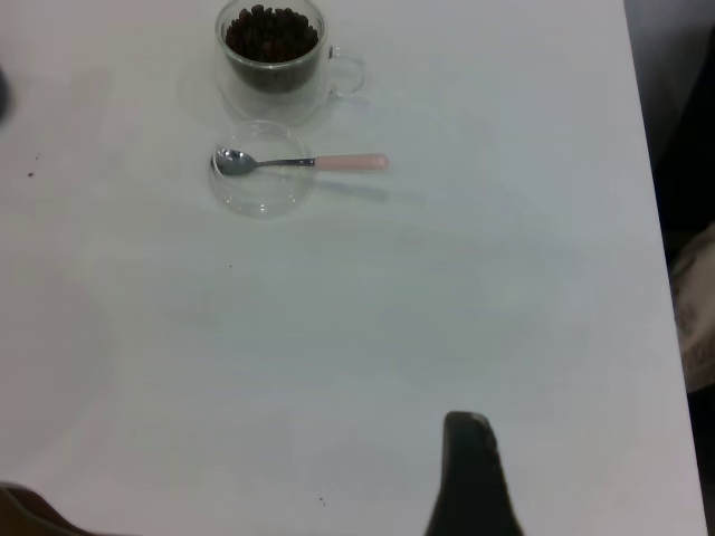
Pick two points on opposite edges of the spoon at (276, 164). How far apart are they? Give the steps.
Real size ≈ 14.0 cm
Endpoints: (215, 162), (385, 168)
Size in the image = √((385 - 215)² + (168 - 162)²) = 170 px
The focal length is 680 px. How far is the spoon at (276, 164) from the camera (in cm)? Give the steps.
Depth = focal length × real size / size in the image = 680 × 14.0 / 170 = 56.0 cm
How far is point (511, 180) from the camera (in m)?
0.573
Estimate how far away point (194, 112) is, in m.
0.594
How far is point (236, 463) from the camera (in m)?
0.450
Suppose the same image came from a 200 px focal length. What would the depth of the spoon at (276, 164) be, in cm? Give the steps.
Depth = focal length × real size / size in the image = 200 × 14.0 / 170 = 16.5 cm
